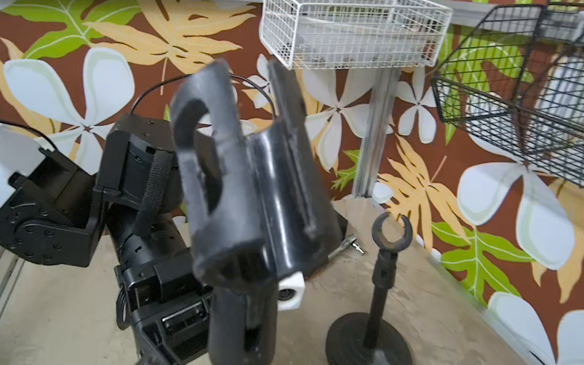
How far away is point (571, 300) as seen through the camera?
0.465 meters

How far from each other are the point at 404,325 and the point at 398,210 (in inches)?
11.95

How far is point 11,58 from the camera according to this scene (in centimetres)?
46.5

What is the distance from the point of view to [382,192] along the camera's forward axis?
81.4cm

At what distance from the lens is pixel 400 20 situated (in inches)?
24.81

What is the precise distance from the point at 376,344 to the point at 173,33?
1.795 ft

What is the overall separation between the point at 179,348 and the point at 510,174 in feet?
1.698

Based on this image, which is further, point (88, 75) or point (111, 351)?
point (88, 75)

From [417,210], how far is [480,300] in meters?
0.192

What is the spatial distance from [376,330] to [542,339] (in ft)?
0.866

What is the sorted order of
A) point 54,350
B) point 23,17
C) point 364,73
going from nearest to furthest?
point 54,350 → point 23,17 → point 364,73

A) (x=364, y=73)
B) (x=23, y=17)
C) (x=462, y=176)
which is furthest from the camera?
(x=364, y=73)

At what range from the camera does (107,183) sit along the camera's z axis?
255 millimetres

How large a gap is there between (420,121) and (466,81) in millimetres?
120

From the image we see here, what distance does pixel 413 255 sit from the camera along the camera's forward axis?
25.59 inches

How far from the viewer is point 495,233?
0.555 meters

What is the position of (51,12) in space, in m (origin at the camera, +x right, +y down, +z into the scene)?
(-0.361, -0.237, 0.461)

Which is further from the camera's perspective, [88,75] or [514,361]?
[88,75]

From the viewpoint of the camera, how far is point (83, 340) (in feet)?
1.395

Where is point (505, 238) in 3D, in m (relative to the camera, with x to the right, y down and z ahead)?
(0.330, 0.082, 0.541)

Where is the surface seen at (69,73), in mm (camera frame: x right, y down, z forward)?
(-365, -165, 504)

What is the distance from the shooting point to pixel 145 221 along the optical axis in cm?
25.7

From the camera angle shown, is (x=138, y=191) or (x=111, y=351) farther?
(x=111, y=351)
